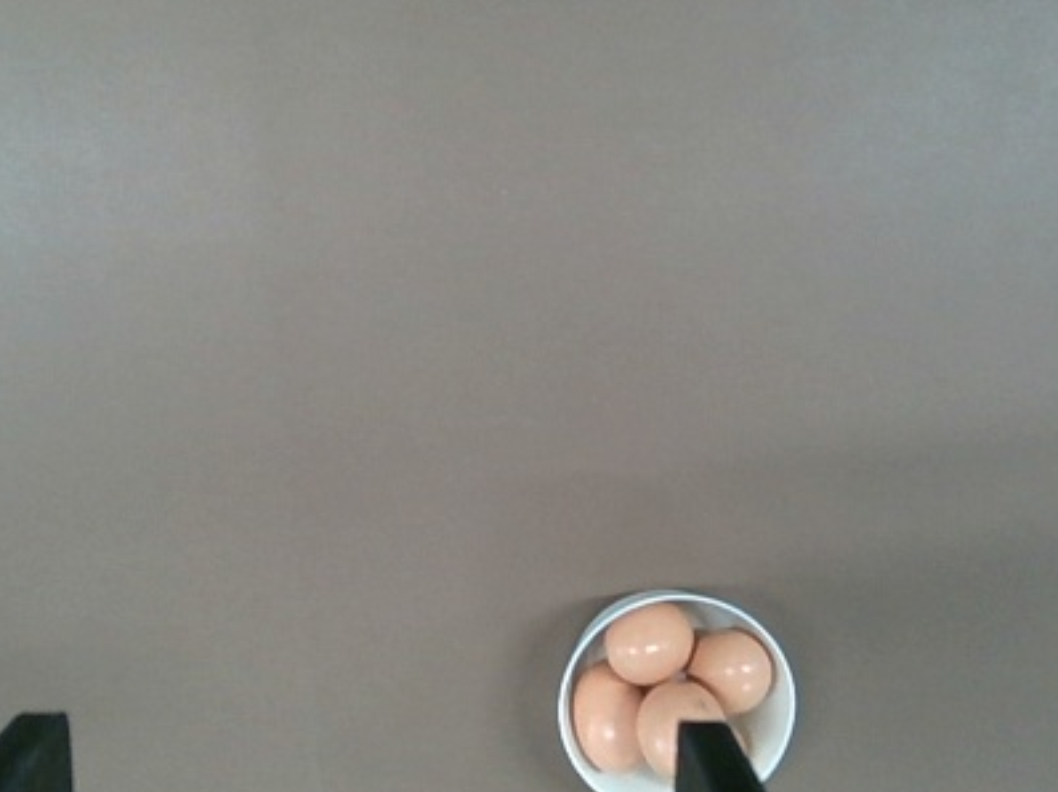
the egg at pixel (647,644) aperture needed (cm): 4.4
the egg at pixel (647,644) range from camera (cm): 50.3
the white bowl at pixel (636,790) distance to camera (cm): 51.7
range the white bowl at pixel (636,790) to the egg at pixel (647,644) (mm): 79
